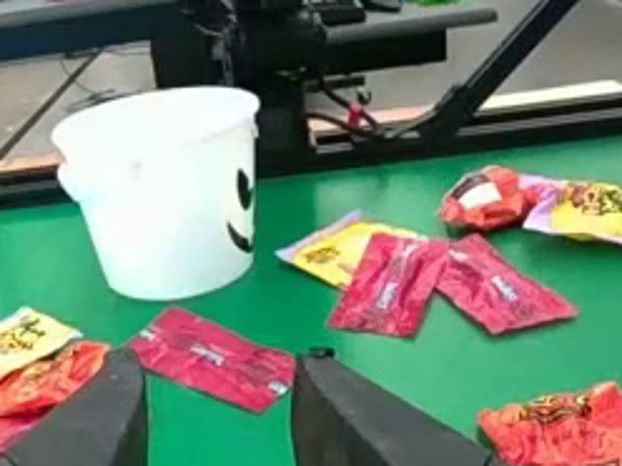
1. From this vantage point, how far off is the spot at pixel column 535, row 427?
approx. 38.3 cm
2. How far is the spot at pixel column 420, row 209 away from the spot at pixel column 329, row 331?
approx. 19.2 cm
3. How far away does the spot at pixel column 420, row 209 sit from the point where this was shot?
approx. 65.8 cm
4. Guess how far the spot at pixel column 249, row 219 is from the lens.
approx. 56.8 cm
